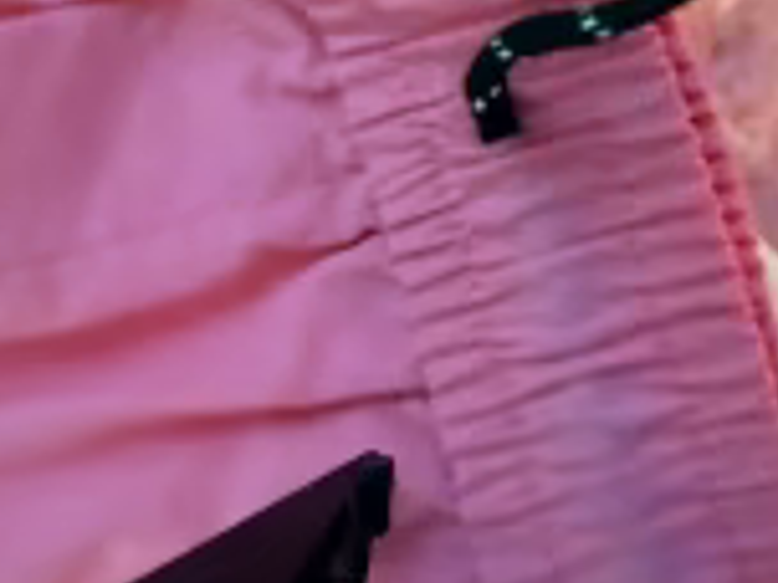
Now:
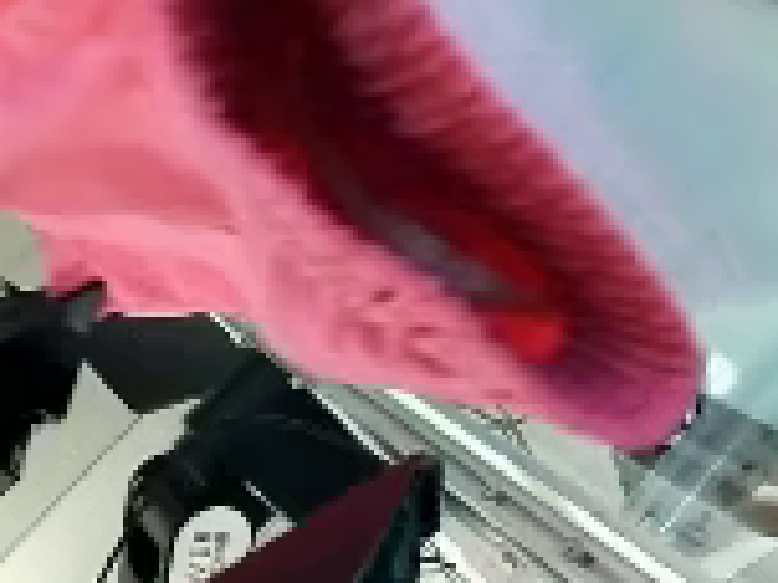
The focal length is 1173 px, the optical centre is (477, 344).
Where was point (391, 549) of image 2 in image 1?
on the gripper
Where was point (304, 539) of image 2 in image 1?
on the gripper
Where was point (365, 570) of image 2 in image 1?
on the gripper
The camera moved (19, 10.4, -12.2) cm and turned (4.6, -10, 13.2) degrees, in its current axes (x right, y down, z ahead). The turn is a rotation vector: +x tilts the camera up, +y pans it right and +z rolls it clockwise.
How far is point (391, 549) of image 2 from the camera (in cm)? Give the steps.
Match in image 1: it moves with the camera, so can't triangulate
Depth ≈ 14.3 cm
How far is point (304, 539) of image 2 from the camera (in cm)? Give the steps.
Match in image 1: it moves with the camera, so can't triangulate
Depth ≈ 13.4 cm
